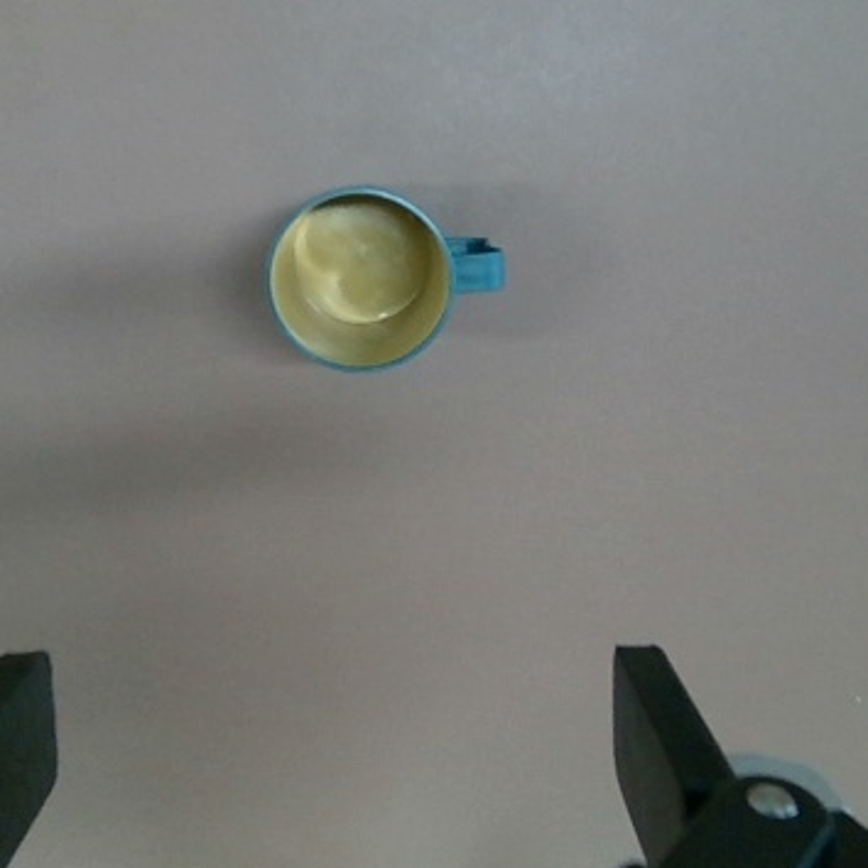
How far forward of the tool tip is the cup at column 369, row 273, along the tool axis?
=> 350 millimeters
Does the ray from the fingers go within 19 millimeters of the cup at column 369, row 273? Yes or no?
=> no
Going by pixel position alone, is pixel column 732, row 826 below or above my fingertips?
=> below
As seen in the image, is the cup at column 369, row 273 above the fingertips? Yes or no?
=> yes
